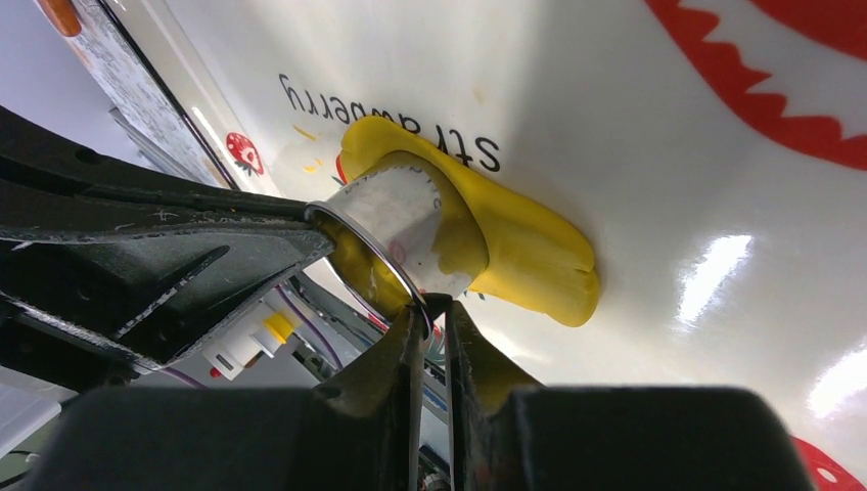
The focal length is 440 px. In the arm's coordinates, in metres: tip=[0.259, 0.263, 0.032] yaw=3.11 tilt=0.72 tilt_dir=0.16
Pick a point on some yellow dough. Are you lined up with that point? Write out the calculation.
Yellow dough: pixel (540, 275)
Going straight down, the gripper lands at: (483, 254)
Gap right in the image ~ 0.024 m
Gap up in the image ~ 0.022 m (as if seen from straight overhead; perspective puts the point's pixel below the landing spot)
Image right, in the arm's axes = (cos(yaw), sin(yaw)) = (cos(3.11), sin(3.11)) = (-1.000, 0.032)
Image up, in the arm's axes = (-sin(yaw), cos(yaw)) = (-0.032, -1.000)
Move = gap right * image right + gap up * image up = 0.024 * (-1.000, 0.032) + 0.022 * (-0.032, -1.000) = (-0.025, -0.021) m
Goal = tip + move = (0.259, 0.263) + (-0.025, -0.021) = (0.234, 0.242) m
Distance to move = sqrt((-0.025)**2 + (-0.021)**2) = 0.033 m
Lined up (within 0.02 m)? 0.033 >= 0.02, so no
